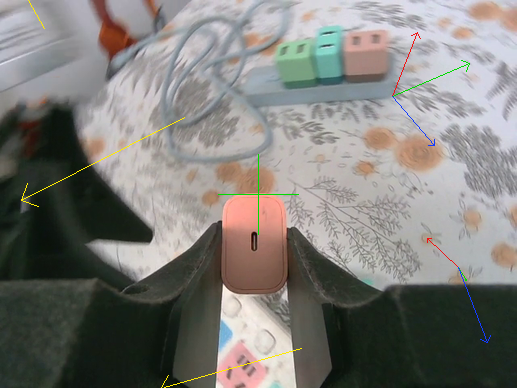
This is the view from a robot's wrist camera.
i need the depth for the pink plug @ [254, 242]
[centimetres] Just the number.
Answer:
13.4
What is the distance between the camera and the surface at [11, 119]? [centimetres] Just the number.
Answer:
16.5
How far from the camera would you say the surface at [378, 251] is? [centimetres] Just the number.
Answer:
28.9
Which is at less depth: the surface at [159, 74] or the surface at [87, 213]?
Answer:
surface at [87, 213]
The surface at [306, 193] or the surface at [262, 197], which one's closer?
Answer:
surface at [262, 197]
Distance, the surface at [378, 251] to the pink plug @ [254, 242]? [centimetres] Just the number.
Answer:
19.4
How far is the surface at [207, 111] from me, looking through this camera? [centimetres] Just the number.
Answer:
42.8
